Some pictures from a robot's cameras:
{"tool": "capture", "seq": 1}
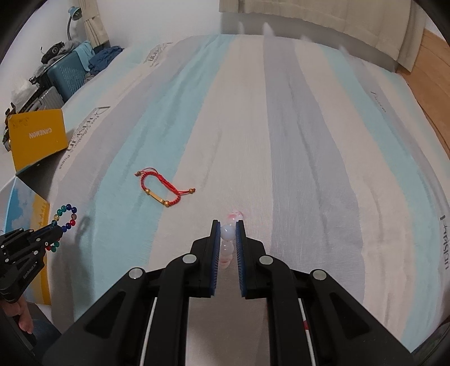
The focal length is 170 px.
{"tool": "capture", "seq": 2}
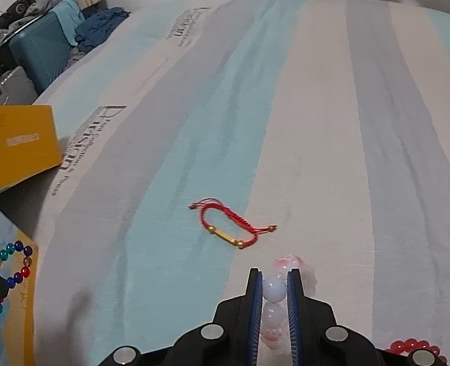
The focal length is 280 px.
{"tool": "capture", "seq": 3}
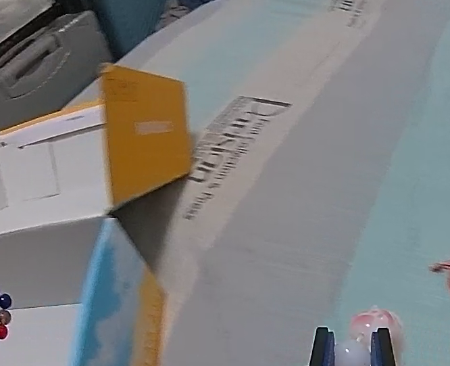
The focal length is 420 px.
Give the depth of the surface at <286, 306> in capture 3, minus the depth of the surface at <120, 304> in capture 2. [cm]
7.8
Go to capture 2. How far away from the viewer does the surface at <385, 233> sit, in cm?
27.5
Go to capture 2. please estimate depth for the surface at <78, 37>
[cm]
100.4
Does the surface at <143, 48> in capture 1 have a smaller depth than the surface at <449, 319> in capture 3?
No.
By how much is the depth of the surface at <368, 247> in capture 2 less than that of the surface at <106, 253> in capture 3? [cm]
5.4
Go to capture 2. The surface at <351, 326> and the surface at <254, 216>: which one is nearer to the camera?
surface at <351, 326>
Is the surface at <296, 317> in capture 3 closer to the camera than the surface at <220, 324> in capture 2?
No.
